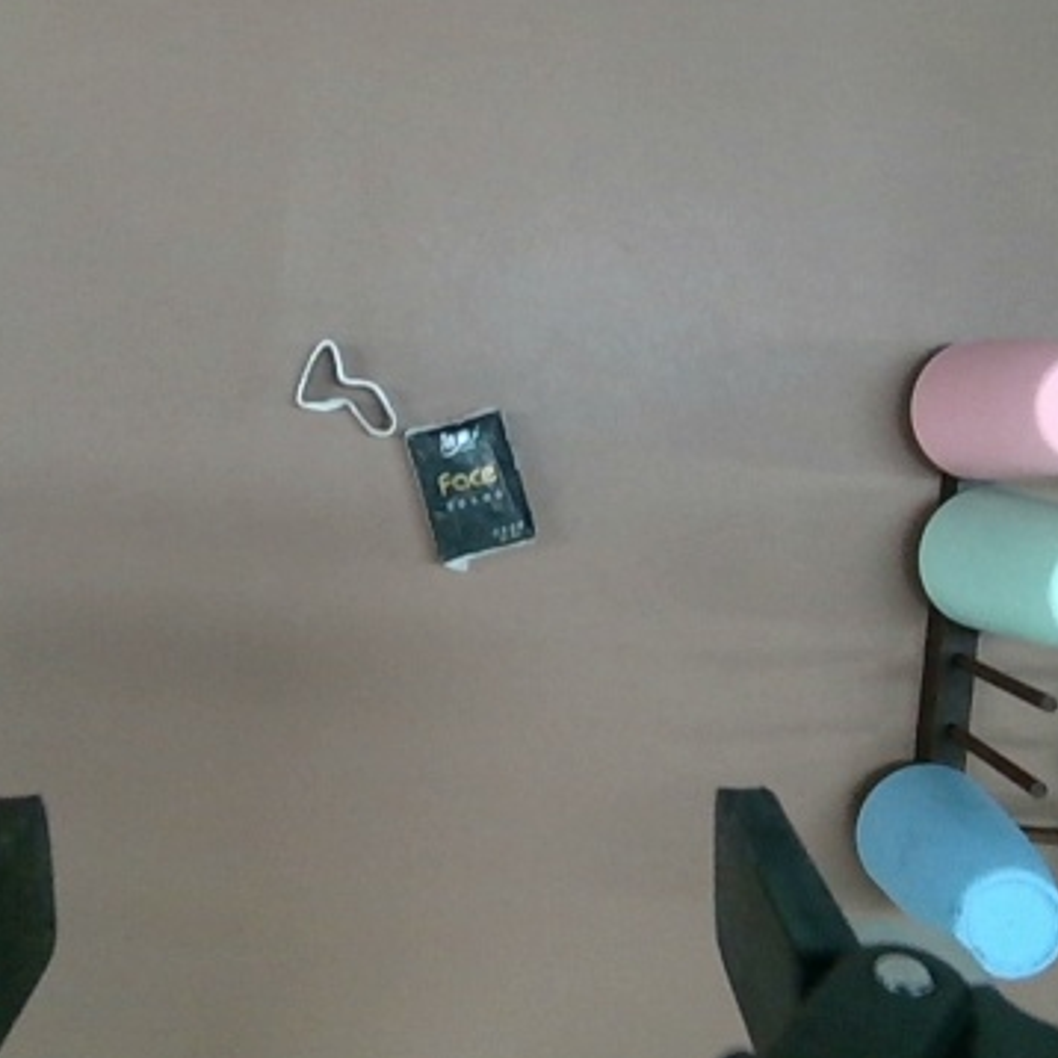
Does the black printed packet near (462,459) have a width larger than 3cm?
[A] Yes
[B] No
[A] Yes
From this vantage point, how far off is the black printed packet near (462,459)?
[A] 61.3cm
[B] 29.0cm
[A] 61.3cm
